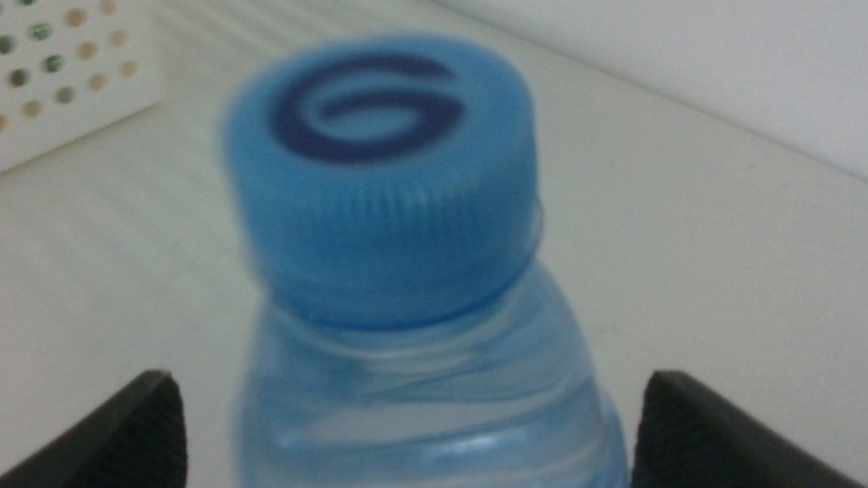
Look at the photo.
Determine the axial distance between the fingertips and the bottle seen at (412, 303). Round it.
16 cm

